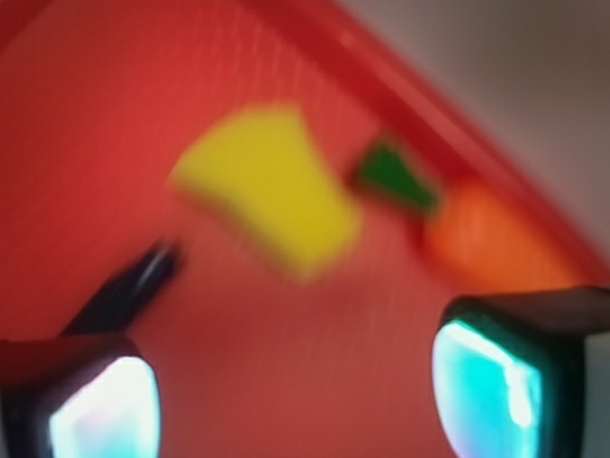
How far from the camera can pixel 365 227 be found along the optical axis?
15.1cm

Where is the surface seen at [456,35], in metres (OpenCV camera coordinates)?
(0.066, -0.084, 0.158)

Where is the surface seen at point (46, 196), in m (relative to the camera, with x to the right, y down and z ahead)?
(-0.104, -0.013, 0.142)

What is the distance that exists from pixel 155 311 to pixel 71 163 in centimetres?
7.0

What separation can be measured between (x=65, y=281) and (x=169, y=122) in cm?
7.6

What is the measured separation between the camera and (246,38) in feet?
0.512

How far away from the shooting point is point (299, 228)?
14.8 centimetres

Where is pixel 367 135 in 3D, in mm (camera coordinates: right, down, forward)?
(26, -39, 155)

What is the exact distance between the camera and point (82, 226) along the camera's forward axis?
142mm

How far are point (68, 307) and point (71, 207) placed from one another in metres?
0.040

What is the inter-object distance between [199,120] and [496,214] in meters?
0.124

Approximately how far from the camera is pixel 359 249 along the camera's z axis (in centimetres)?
15.0

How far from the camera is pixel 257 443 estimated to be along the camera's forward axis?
0.459 feet

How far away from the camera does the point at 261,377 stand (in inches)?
5.61

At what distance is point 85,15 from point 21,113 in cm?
5.1

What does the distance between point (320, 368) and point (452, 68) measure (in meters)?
0.136

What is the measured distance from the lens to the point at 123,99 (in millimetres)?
149

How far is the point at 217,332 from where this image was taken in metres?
0.143
